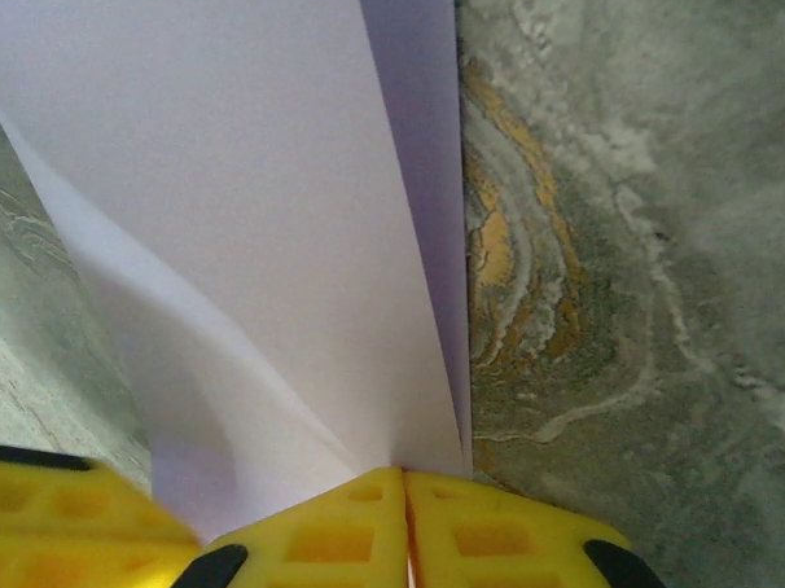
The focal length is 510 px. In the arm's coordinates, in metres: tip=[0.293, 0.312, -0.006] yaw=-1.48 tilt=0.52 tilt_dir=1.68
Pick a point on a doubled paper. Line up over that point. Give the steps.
Doubled paper: pixel (257, 245)
Where the gripper would land: (419, 488)
Error right in the image ~ -0.027 m
Error up in the image ~ 0.045 m
Image right, in the arm's axes = (cos(yaw), sin(yaw)) = (cos(-1.48), sin(-1.48)) = (0.091, -0.996)
Image up, in the arm's axes = (-sin(yaw), cos(yaw)) = (0.996, 0.091)
Move = error right * image right + error up * image up = -0.027 * (0.091, -0.996) + 0.045 * (0.996, 0.091) = (0.042, 0.031) m
Target = tip + move = (0.293, 0.312) + (0.042, 0.031) = (0.335, 0.343) m
Length of the move = sqrt(0.042**2 + 0.031**2) = 0.052 m
Lined up before the move (within 0.02 m)? 0.052 >= 0.02, so no
